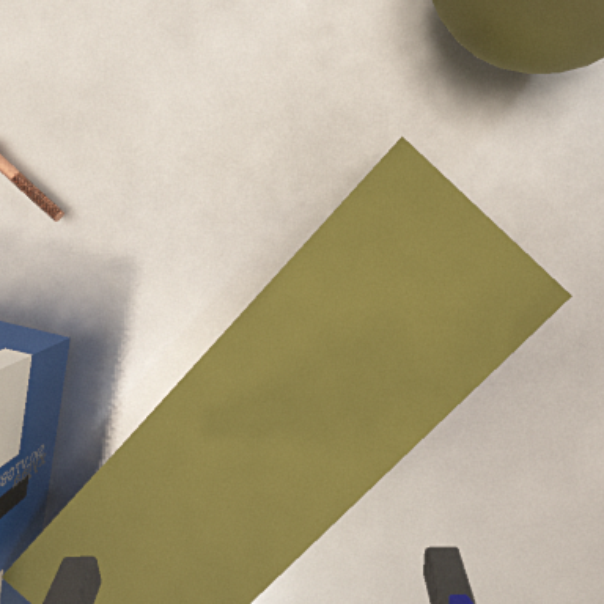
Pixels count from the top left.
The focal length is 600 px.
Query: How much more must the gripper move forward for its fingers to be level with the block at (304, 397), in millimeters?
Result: 41 mm more.
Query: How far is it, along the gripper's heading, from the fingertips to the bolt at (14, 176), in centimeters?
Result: 8.7 cm in the pointing direction.
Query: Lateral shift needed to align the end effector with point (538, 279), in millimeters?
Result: Around 64 mm to the right.
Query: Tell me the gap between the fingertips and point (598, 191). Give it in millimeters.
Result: About 129 mm from point (598, 191).
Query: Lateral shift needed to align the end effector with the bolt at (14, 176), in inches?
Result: Maybe 3.0 in to the left.
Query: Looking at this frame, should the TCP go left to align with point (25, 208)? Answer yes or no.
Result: Yes.
